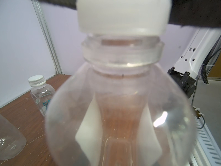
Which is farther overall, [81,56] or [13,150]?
[81,56]

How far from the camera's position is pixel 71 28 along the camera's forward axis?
58.0 cm

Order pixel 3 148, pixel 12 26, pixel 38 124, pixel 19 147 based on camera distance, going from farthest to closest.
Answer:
pixel 12 26 > pixel 38 124 > pixel 19 147 > pixel 3 148

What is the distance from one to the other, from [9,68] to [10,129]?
36.1 cm

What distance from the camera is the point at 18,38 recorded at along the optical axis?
1.637ft

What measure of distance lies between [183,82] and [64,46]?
67.7 cm

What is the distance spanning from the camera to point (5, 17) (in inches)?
17.86

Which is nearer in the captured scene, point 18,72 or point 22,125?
point 22,125

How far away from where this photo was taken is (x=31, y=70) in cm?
56.5

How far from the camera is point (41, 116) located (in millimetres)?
371

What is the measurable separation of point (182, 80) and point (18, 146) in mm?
524

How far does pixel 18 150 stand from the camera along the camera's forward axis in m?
0.26

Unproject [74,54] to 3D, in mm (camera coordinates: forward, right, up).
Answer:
(652, -244, 179)

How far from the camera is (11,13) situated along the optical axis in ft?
1.55

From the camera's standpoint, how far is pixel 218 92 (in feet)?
1.42

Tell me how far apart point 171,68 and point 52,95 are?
0.40m

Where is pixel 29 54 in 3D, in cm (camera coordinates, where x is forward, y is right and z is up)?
(54.8, -45.9, 14.5)
